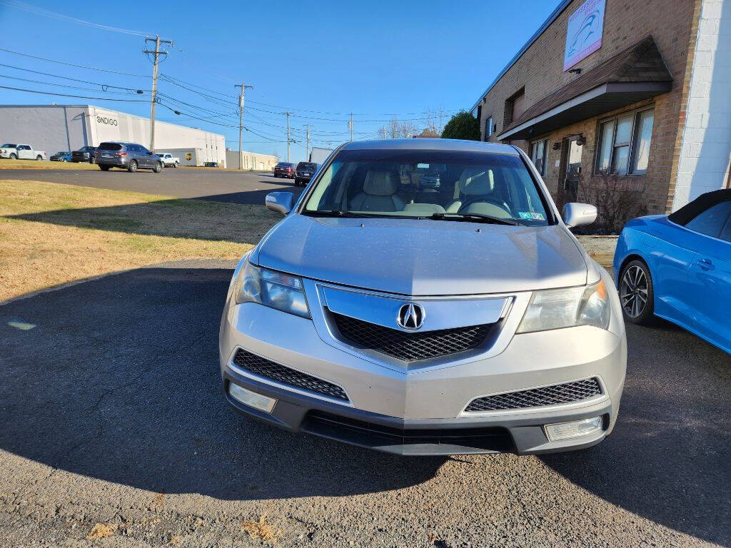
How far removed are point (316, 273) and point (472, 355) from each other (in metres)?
0.77

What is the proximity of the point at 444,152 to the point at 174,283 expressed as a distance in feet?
12.9

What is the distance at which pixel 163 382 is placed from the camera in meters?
3.33

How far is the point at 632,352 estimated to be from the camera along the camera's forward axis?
4191mm

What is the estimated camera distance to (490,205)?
331cm

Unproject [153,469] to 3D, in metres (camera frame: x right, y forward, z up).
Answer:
(-1.07, 2.40, -0.99)

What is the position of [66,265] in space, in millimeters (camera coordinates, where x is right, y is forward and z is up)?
(-4108, 6559, 113)

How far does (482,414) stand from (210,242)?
26.1ft

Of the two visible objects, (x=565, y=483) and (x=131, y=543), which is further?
(x=565, y=483)

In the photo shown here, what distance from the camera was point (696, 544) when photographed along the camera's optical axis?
79.8 inches

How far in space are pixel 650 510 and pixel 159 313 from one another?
432 centimetres

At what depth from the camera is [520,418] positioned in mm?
1997

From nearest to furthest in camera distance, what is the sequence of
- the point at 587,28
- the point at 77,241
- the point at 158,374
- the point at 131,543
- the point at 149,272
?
the point at 131,543, the point at 158,374, the point at 149,272, the point at 77,241, the point at 587,28

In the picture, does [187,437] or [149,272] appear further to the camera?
[149,272]

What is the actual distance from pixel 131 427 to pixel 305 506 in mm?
1252

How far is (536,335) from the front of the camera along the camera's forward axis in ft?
6.64

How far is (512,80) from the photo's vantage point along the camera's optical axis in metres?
21.4

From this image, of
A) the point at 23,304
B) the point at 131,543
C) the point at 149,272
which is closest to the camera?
the point at 131,543

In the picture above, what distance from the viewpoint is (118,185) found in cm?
1872

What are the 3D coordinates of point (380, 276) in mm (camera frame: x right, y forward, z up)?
(64, 2100, -11)

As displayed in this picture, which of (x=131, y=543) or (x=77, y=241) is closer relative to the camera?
(x=131, y=543)

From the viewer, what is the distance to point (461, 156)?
3.68 meters

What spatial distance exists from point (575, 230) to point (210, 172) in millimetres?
37770
